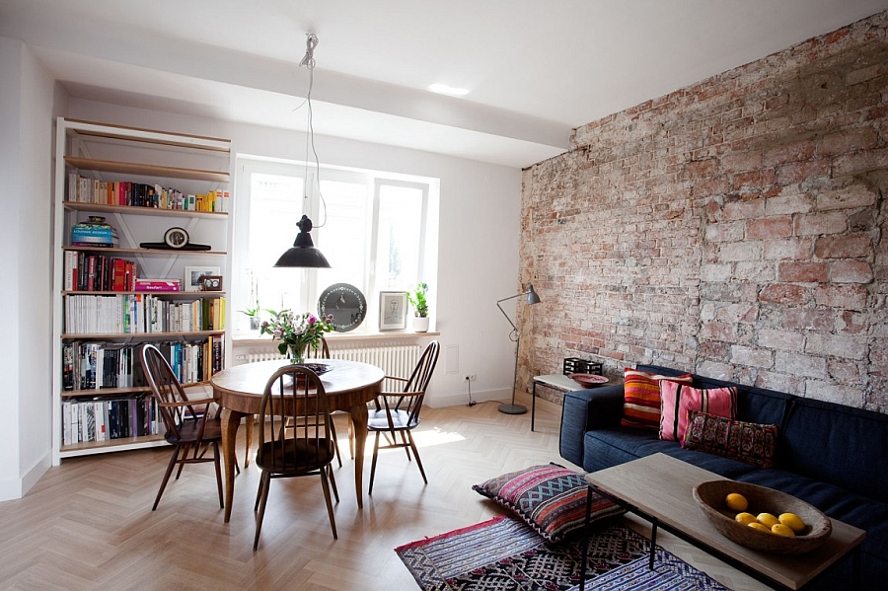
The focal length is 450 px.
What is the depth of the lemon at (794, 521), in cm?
159.8
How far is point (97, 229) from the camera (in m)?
3.342
